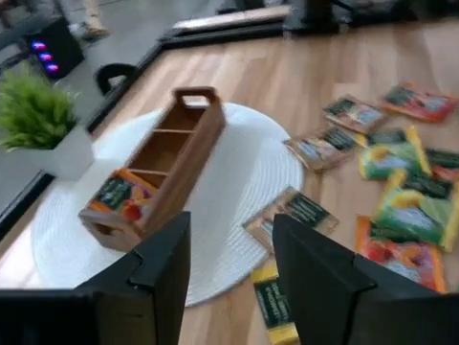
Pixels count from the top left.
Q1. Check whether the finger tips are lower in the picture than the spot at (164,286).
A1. No

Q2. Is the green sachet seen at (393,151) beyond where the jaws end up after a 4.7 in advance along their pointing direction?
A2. Yes

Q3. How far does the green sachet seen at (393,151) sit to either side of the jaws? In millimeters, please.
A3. right 199

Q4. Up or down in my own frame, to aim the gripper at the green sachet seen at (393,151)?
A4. down

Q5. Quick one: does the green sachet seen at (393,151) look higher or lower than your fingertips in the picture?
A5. Higher

